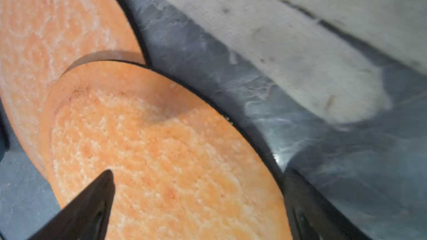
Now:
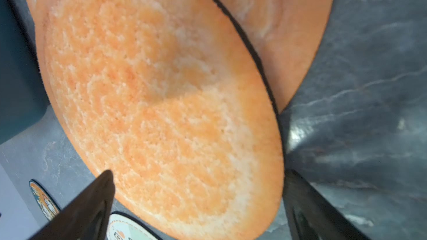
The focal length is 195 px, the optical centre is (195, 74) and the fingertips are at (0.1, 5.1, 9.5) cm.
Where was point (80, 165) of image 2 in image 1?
[30, 206]
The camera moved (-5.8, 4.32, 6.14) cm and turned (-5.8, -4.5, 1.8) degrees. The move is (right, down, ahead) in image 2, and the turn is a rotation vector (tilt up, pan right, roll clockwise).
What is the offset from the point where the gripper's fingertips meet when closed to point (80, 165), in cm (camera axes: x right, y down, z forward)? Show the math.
Same point in image 1: (30, 206)
Lens distortion: small, but non-square pixels can throw off triangulation
Depth ~ 24.2 cm
Right of the camera ~ -14.3 cm
Down from the camera ~ 10.6 cm
From the fingertips = (right, down, depth) - fingertips = (-14.3, 10.6, 24.2) - (0.1, 5.1, 9.5) = (-14.4, 5.5, 14.7) cm
Would closing now pinch that exact spot? no
